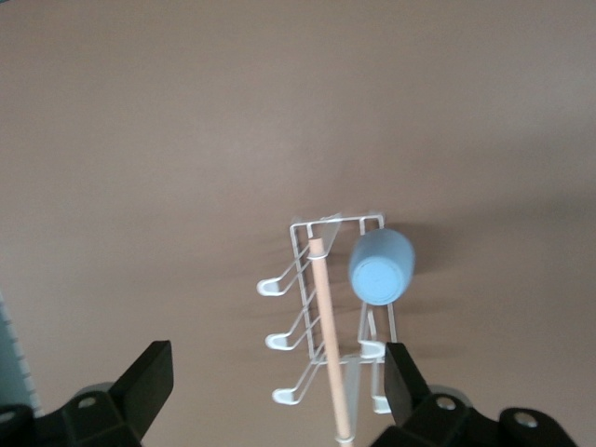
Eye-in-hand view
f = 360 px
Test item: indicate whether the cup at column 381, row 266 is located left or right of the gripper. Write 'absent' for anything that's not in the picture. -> right
